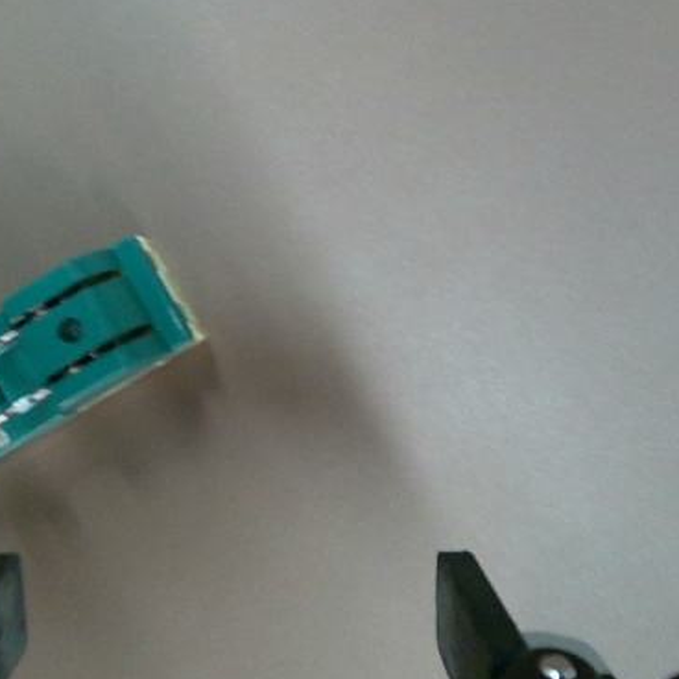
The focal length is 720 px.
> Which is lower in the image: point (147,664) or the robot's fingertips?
point (147,664)
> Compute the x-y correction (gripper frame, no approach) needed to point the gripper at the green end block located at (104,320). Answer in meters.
0.043 left, 0.051 up
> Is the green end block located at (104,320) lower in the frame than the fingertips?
no
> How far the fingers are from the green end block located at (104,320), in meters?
0.100
